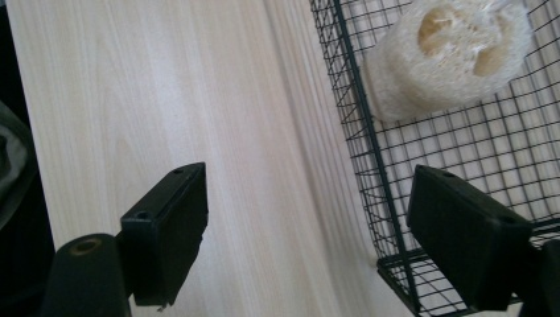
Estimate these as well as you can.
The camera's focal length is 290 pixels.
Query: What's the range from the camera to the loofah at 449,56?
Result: 0.14 metres
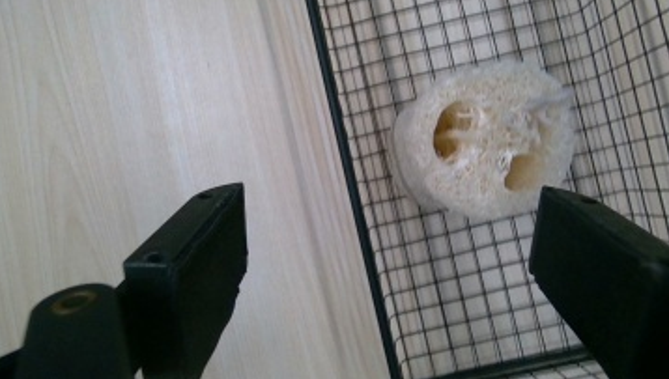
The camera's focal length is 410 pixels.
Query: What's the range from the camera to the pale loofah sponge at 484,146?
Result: 0.15 metres
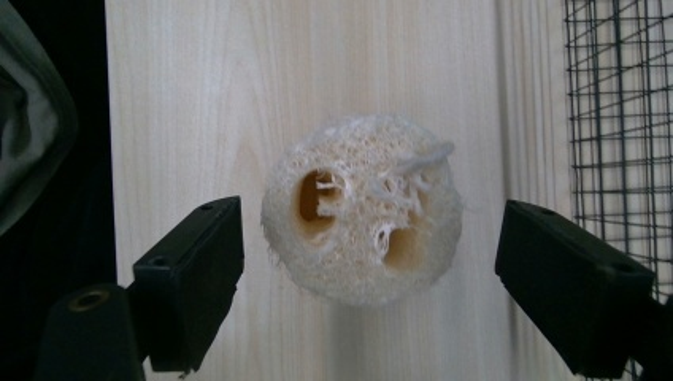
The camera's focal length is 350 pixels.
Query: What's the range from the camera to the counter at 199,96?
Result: 0.18 metres
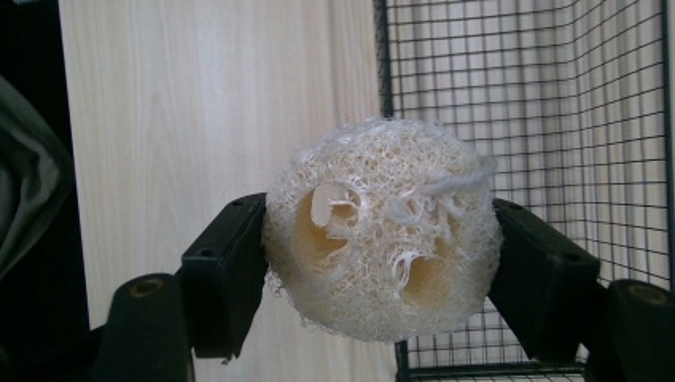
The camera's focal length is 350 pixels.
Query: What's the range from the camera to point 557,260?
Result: 0.06 metres
